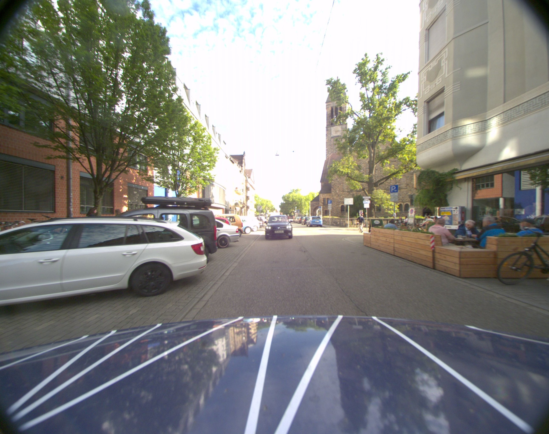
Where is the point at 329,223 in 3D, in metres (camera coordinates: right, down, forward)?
(8.65, 0.77, 31.04)

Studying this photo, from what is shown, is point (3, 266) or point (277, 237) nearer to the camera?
point (3, 266)

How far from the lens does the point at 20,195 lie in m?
8.88

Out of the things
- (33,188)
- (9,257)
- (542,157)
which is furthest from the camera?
(33,188)

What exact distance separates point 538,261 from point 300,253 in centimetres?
626

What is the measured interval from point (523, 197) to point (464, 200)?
5.16 meters

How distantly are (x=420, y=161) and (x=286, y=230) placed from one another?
8.32 meters

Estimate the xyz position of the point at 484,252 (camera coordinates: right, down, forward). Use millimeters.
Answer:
(5176, 818, 4773)

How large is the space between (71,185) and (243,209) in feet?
182

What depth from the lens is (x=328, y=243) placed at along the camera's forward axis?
10.9 m

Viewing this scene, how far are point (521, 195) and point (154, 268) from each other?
16792 mm

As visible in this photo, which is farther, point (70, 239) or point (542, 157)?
point (542, 157)

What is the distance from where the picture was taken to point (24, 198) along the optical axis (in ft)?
29.7

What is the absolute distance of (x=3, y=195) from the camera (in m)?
8.35

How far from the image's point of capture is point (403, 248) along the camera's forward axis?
20.7ft

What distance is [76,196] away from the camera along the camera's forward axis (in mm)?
11297

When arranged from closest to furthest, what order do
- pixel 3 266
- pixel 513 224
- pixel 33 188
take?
1. pixel 3 266
2. pixel 513 224
3. pixel 33 188

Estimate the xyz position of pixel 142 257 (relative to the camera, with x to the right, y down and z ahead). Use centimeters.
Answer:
(-245, 70, 354)

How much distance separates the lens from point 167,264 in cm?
370

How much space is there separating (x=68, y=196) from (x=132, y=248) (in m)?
11.6

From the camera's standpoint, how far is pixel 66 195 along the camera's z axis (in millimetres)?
10725

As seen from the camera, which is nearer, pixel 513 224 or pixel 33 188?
pixel 513 224

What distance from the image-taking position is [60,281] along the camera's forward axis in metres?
2.97
